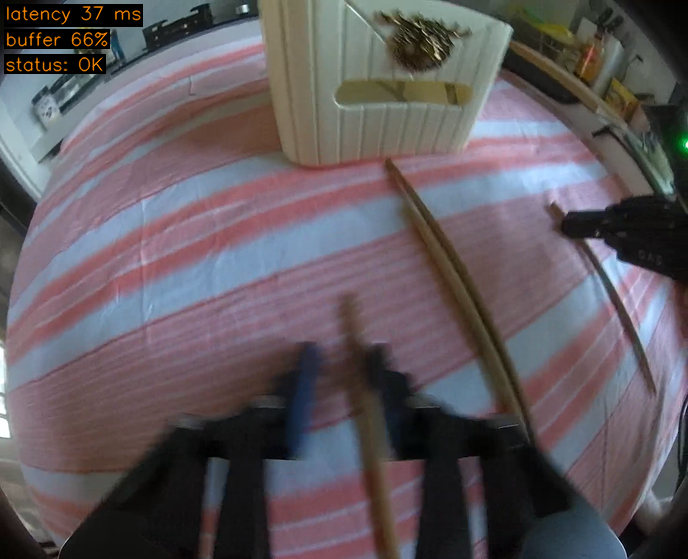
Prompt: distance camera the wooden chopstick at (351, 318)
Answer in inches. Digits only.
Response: 5.2

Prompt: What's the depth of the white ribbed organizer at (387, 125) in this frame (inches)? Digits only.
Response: 5.9

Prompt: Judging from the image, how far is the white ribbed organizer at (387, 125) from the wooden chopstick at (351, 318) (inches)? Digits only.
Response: 4.9

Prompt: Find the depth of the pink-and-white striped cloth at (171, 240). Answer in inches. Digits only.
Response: 5.8

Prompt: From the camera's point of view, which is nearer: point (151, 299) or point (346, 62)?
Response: point (346, 62)

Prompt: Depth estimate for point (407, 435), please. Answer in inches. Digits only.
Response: 2.9

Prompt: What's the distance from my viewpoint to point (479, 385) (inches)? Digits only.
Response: 4.6

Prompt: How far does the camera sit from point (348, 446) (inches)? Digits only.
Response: 4.2

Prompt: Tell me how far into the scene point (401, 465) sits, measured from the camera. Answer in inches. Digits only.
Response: 4.0

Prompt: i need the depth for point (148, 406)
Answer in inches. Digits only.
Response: 4.2

